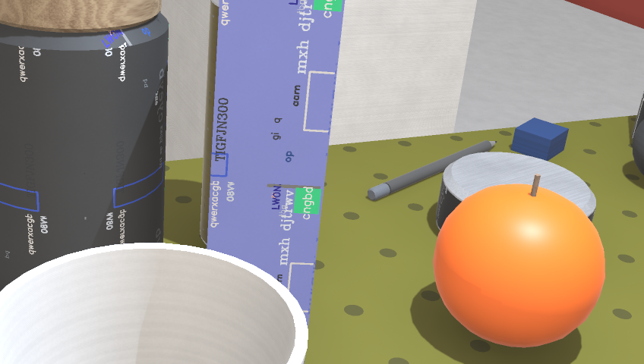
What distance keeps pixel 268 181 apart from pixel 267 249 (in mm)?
27

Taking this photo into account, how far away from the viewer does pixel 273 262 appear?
31.5cm

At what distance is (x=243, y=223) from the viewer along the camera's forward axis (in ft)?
1.008

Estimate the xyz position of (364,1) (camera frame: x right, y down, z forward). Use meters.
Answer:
(0.079, -0.337, 1.650)

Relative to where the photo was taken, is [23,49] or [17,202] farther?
[17,202]

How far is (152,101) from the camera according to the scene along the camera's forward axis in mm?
347

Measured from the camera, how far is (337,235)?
486mm

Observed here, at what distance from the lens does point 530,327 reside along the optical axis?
0.376 meters

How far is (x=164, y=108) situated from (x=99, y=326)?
138 mm

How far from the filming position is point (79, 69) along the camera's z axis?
1.047ft

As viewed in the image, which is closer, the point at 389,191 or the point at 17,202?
the point at 17,202

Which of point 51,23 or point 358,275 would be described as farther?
point 358,275

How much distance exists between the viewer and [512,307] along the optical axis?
1.219 feet

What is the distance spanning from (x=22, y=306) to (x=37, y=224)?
12.9cm

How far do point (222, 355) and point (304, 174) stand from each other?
77mm

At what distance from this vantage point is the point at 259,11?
0.902ft

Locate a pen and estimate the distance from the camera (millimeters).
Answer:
(425, 171), 559 millimeters

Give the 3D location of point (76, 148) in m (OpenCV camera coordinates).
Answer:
(-0.092, -0.013, 0.332)
